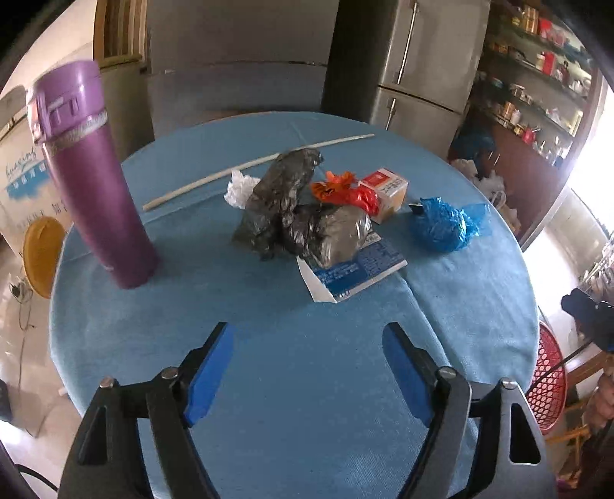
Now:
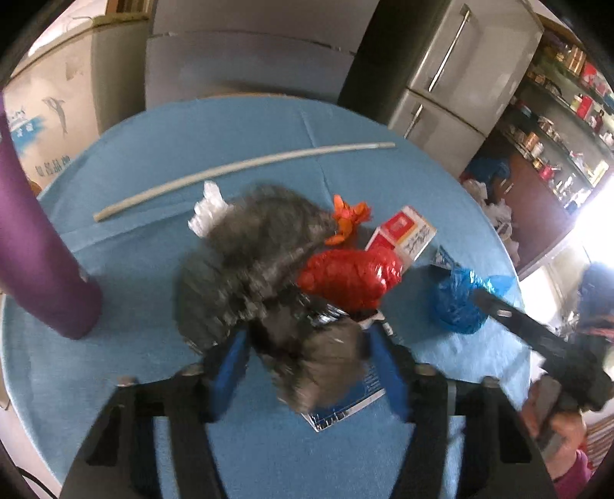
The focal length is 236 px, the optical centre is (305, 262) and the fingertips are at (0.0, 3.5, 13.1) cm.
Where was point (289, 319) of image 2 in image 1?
[309, 214]
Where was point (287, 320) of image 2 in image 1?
[307, 215]
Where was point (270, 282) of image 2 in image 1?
[294, 198]
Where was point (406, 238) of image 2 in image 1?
[382, 185]
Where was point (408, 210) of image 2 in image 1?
[383, 170]
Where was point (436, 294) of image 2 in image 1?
[418, 223]
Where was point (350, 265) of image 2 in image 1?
[339, 199]
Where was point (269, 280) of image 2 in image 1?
[293, 197]
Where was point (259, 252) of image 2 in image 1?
[284, 189]
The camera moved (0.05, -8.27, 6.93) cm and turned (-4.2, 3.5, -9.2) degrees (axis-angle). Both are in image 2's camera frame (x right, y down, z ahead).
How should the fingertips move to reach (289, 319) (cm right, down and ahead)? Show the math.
Match in image 1: (309, 214)
Lens distortion: small
Corrected for the turn = (309, 214) rotated by (4.2, -3.5, 9.2) degrees = (304, 196)
Disparity in y = 196 - 319 = -123 px
Pixels from centre = 196 - 262 = -66 px
Depth = (focal length · move down - pixels from centre · move ahead) / disparity = (236 · (-8.27) - (-66) · 6.93) / (-123) = (-1951.72 - (-457.38)) / (-123) = -1494.34 / (-123) = 12.1 cm
Right of the camera = (x - centre x) · depth / focal length = (289 - 305) · 12.1 / 236 = -0.8 cm
Down from the camera = (y - centre y) · depth / focal length = (319 - 262) · 12.1 / 236 = 2.9 cm
Offset = (right, down, depth) - fingertips = (-0.8, 2.9, 12.1) - (0.0, 3.5, 13.1) = (-0.8, -0.6, -1.0) cm
Would closing now pinch that exact spot? yes
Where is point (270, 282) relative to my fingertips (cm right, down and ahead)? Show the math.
Match in image 1: (294, 198)
Lens distortion: small
Corrected for the turn = (294, 198) rotated by (4.2, -3.5, 9.2) degrees = (291, 177)
Disparity in y = 177 - 282 = -105 px
Pixels from centre = 177 - 262 = -85 px
Depth = (focal length · move down - pixels from centre · move ahead) / disparity = (236 · (-8.27) - (-85) · 6.93) / (-105) = (-1951.72 - (-589.05)) / (-105) = -1362.67 / (-105) = 13.0 cm
Right of the camera = (x - centre x) · depth / focal length = (270 - 305) · 13.0 / 236 = -1.9 cm
Down from the camera = (y - centre y) · depth / focal length = (282 - 262) · 13.0 / 236 = 1.1 cm
Offset = (right, down, depth) - fingertips = (-1.9, 1.1, 13.0) - (0.0, 3.5, 13.1) = (-1.9, -2.4, -0.1) cm
Would closing now pinch that exact spot? no
